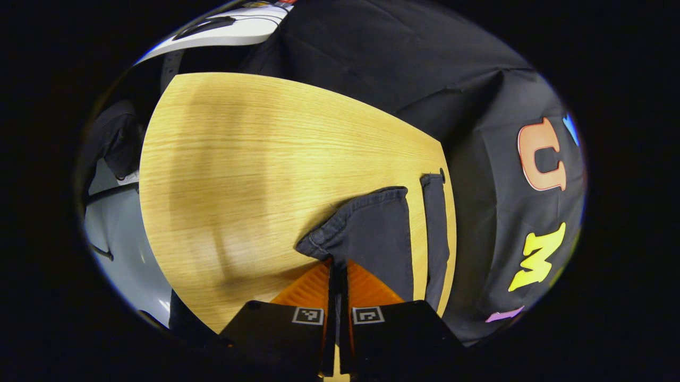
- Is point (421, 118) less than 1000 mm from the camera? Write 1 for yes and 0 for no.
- 1
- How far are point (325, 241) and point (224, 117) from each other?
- Looks like 156 mm.
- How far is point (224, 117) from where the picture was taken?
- 106 mm from the camera.
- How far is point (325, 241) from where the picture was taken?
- I'd estimate 150 mm.
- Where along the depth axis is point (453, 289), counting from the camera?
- Maybe 567 mm.
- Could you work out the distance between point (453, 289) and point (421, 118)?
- ~944 mm
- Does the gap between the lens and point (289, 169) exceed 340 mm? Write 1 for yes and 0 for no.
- 0
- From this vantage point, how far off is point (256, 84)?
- That's 123 mm.
